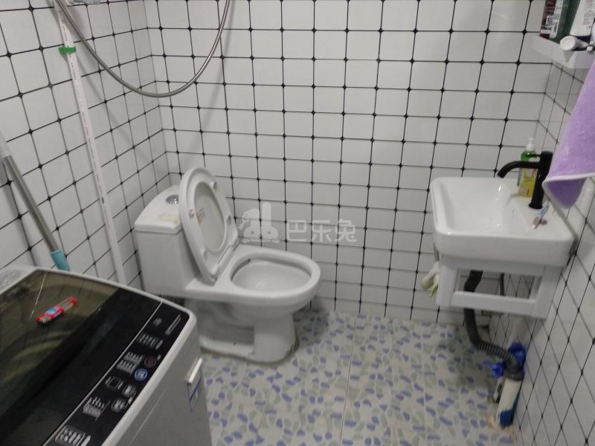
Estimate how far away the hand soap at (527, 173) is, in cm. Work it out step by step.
Endpoints: (531, 137), (525, 197)
Actual span ≈ 19.6 cm
Span in the image = √((531 - 525)² + (197 - 137)²) = 60 px
Focal length ≈ 450 px
Depth = focal length · actual span / span in the image = 450 · 19.6 / 60 = 147.0 cm
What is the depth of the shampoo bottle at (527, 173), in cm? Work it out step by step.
Endpoints: (531, 137), (524, 197)
Actual span ≈ 19.7 cm
Span in the image = √((531 - 524)² + (197 - 137)²) = 60 px
Depth = focal length · actual span / span in the image = 450 · 19.7 / 60 = 147.8 cm
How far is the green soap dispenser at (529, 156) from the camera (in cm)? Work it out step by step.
Endpoints: (532, 137), (525, 197)
Actual span ≈ 19.7 cm
Span in the image = √((532 - 525)² + (197 - 137)²) = 60 px
Depth = focal length · actual span / span in the image = 450 · 19.7 / 60 = 147.8 cm
